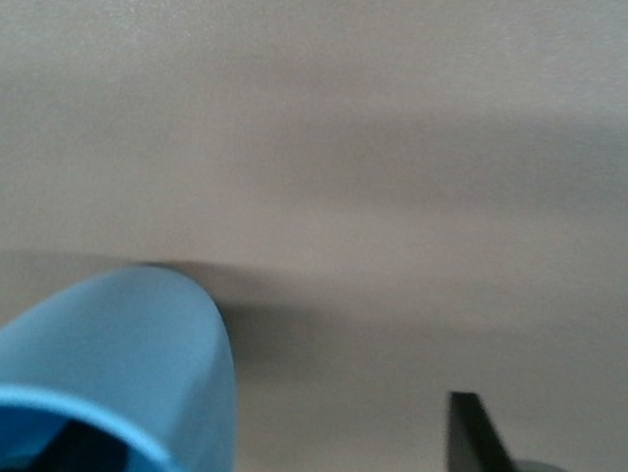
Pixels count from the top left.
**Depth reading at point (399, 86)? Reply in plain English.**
The depth of point (399, 86) is 196 mm.

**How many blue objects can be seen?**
There is one blue object.

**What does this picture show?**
A blue, cup-like object with an open end sits at the lower left against a plain greyish-beige surface, with part of a dark gripper finger at the lower right.

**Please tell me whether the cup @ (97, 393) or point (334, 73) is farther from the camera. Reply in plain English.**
Of the cup @ (97, 393) and point (334, 73), the one farther from the camera is point (334, 73).

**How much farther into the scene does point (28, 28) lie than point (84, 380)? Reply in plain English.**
The extra depth of point (28, 28) over point (84, 380) is 71 mm.

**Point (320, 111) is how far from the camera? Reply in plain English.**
In this image, the depth of point (320, 111) is roughly 197 mm.

